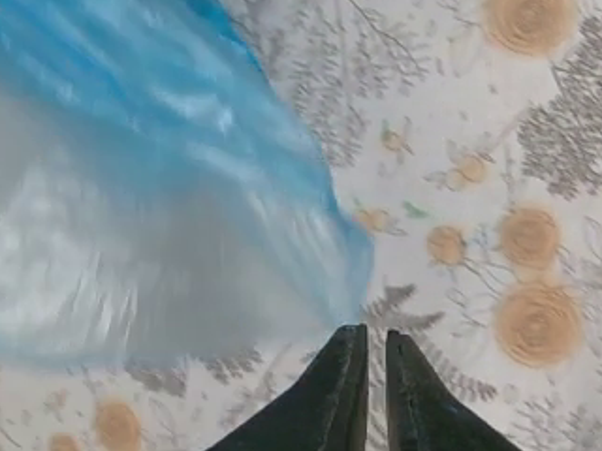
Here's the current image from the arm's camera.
[request] What's the range from the camera to pixel (209, 232) in m?
[reply] I'd estimate 0.386 metres.
[request] What's the range from the camera to pixel (512, 380) in m?
[reply] I'd estimate 0.341 metres.
[request] What's the range from the camera to pixel (578, 179) in m?
[reply] I'd estimate 0.331 metres.
[request] What's the range from the camera to pixel (326, 32) in m?
[reply] I'd estimate 0.378 metres.
